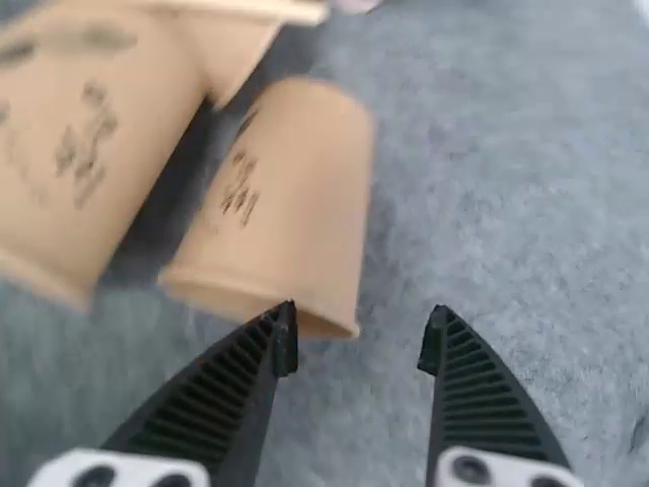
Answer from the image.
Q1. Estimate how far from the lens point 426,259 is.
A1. 25.0 centimeters or so.

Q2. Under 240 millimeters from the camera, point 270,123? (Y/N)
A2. Y

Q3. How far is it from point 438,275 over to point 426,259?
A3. Around 1.3 centimeters, point to point.

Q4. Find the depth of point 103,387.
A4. The camera is 17.1 centimeters from point 103,387.

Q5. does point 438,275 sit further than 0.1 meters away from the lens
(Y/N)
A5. Y

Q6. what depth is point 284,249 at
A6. About 14.1 centimeters.

